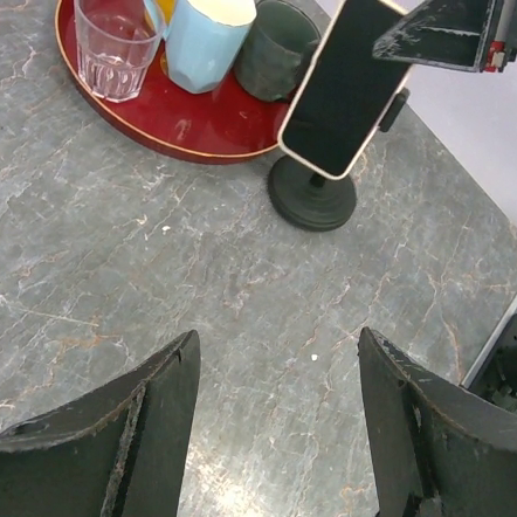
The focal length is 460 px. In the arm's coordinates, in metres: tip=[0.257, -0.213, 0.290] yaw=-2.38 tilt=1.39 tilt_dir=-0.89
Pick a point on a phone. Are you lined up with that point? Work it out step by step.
Phone: at (349, 88)
Going straight down, the gripper lands at: (145, 452)
Error right in the image ≈ 0.102 m
Error up in the image ≈ 0.274 m
Image right, in the arm's axes = (cos(yaw), sin(yaw)) = (cos(-2.38), sin(-2.38)) = (-0.724, -0.690)
Image up, in the arm's axes = (-sin(yaw), cos(yaw)) = (0.690, -0.724)
Move = error right × image right + error up × image up = 0.102 × (-0.724, -0.690) + 0.274 × (0.690, -0.724) = (0.115, -0.269) m
Goal = tip + move = (0.257, -0.213) + (0.115, -0.269) = (0.372, -0.482) m
Distance to move = √(0.115² + (-0.269)²) = 0.293 m
Lined up (within 0.02 m)? 0.293 ≥ 0.02, so no
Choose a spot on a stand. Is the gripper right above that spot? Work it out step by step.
Stand: at (317, 204)
Going straight down, the gripper lands at: (145, 452)
Error right in the image ≈ 0.158 m
Error up in the image ≈ 0.285 m
Image right, in the arm's axes = (cos(yaw), sin(yaw)) = (cos(-2.38), sin(-2.38)) = (-0.724, -0.690)
Image up, in the arm's axes = (-sin(yaw), cos(yaw)) = (0.690, -0.724)
Move = error right × image right + error up × image up = 0.158 × (-0.724, -0.690) + 0.285 × (0.690, -0.724) = (0.082, -0.315) m
Goal = tip + move = (0.257, -0.213) + (0.082, -0.315) = (0.339, -0.528) m
Distance to move = √(0.082² + (-0.315)²) = 0.325 m
Lined up (within 0.02 m)? 0.325 ≥ 0.02, so no
